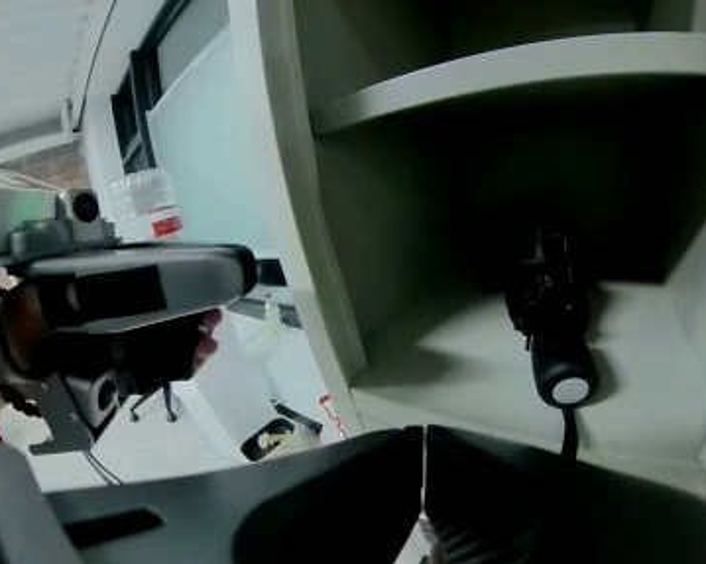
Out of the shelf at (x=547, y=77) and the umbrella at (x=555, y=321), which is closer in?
The shelf

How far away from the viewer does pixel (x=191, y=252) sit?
129 mm

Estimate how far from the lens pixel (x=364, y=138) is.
265 mm

